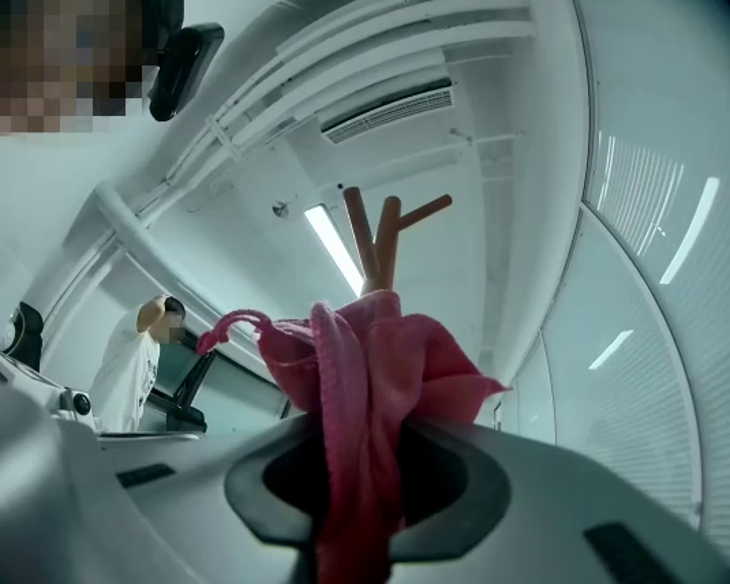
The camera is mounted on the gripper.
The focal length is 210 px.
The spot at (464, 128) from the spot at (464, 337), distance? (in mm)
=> 2915 mm
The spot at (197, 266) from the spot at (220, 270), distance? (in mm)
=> 256 mm
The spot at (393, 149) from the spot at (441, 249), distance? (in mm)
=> 1098 mm
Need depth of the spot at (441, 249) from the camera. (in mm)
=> 2092 mm
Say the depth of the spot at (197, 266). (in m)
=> 1.680 m
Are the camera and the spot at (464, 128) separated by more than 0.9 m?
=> yes
